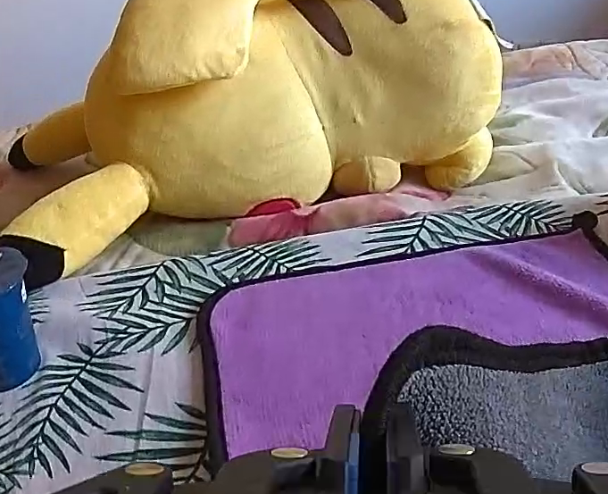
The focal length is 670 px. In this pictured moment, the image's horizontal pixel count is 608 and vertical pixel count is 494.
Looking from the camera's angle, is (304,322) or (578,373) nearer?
(578,373)

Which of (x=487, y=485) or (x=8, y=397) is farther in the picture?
(x=8, y=397)

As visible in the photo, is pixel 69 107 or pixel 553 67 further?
pixel 553 67

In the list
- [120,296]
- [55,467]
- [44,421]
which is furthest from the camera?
[120,296]

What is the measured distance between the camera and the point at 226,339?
383 mm

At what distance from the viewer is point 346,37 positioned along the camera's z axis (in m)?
0.56

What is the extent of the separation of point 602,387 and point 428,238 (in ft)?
1.01

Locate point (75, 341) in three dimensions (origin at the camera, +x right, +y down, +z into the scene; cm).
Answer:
(-14.4, 5.8, 39.7)

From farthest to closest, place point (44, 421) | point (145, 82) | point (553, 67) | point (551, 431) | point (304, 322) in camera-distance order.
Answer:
point (553, 67) → point (145, 82) → point (304, 322) → point (44, 421) → point (551, 431)

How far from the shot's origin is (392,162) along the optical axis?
590mm

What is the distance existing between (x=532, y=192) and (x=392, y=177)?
0.421 ft

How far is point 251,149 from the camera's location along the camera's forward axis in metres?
0.53

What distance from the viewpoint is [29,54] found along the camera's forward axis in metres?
1.44

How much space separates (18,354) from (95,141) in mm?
235

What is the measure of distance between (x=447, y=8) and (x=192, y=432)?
1.406 feet

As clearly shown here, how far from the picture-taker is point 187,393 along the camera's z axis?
35.0 cm

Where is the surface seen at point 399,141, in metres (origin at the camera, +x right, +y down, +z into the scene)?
(0.083, -0.093, 0.578)

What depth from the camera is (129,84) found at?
0.48m

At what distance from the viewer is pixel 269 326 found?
1.284ft

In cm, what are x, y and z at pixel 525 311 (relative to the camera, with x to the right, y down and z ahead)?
(13.1, 3.8, 38.0)

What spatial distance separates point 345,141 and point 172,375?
0.28 metres

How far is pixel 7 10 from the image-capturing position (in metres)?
1.38

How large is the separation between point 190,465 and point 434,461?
226 mm
